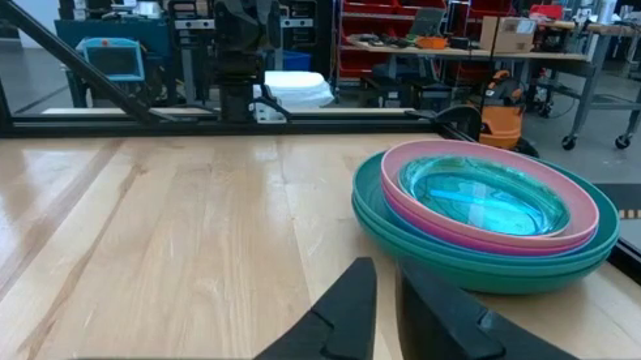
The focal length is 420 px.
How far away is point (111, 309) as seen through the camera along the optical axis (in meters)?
0.326

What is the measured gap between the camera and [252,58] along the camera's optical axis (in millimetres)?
691

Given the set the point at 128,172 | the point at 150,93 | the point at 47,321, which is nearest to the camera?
the point at 47,321

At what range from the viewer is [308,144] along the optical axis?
69.8 centimetres

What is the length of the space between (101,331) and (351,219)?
0.847 feet

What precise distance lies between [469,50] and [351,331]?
3356 millimetres

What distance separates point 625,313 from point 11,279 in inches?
20.00

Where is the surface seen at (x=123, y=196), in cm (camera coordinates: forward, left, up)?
(50.6, 22.9, -2.0)

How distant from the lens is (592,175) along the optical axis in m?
2.943

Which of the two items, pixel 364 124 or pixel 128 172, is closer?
pixel 128 172

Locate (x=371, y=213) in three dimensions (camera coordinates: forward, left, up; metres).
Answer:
(0.367, -0.044, -0.029)

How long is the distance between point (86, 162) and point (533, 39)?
340.8 centimetres

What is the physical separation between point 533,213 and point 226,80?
0.513 meters

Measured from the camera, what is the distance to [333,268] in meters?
0.383

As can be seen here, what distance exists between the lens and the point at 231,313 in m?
0.325

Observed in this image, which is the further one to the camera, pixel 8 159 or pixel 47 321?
pixel 8 159

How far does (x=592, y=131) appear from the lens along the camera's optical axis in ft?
12.684

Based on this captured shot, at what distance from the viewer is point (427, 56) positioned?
9.897 feet

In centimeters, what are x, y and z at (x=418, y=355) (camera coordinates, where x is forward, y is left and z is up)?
(8.2, -2.0, -3.5)

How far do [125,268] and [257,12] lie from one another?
0.337 meters

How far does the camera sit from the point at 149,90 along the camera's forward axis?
2785 mm

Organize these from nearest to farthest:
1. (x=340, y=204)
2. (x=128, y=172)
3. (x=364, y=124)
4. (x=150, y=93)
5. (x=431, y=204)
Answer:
(x=431, y=204) < (x=340, y=204) < (x=128, y=172) < (x=364, y=124) < (x=150, y=93)
